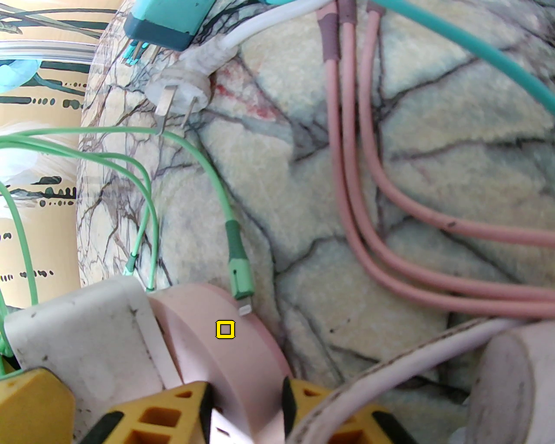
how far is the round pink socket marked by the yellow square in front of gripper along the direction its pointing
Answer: Something like 1.2 cm.
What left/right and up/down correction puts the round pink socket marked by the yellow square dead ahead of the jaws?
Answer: Approximately 1.1 cm left and 0.8 cm up.
